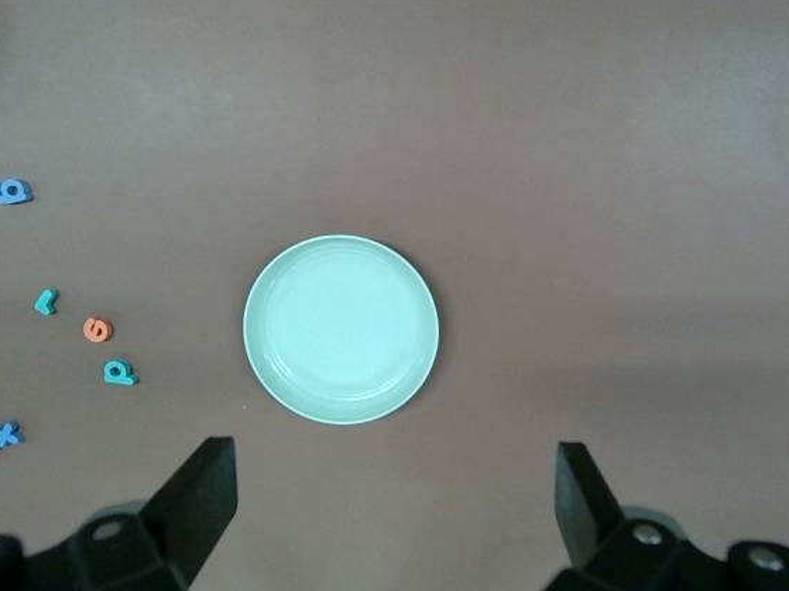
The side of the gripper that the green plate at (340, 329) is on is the left.
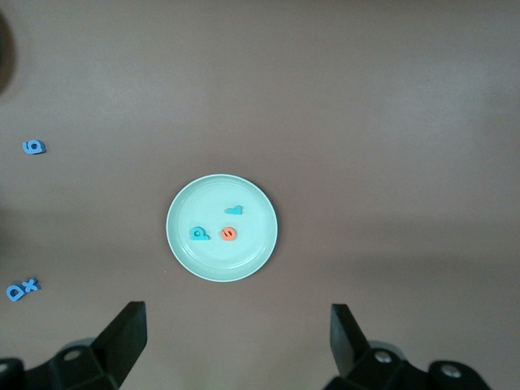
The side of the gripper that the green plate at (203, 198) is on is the left.
